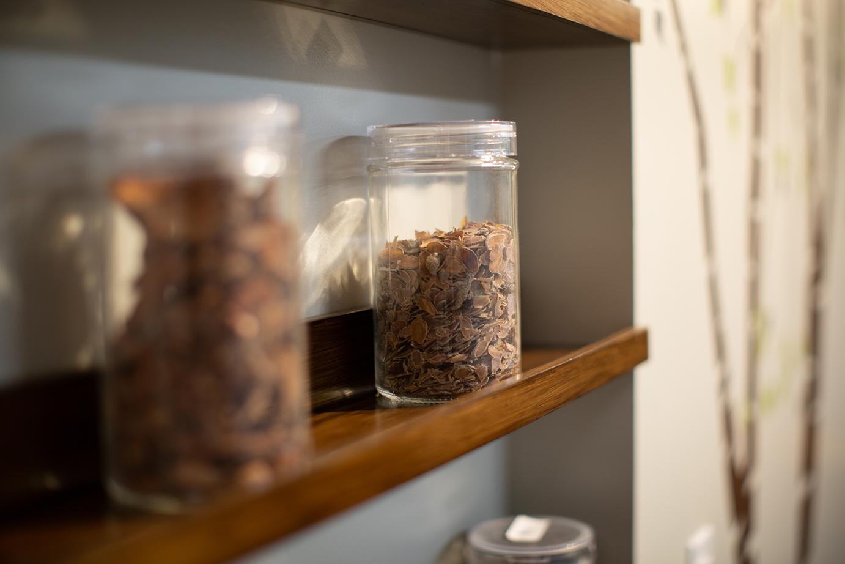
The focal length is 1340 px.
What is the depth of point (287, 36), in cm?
79.3
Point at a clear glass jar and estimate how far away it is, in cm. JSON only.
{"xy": [200, 301], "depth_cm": 55.6}
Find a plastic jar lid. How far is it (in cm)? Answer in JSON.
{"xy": [444, 139], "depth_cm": 79.8}
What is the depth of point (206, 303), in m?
0.556
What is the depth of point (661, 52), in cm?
108.3
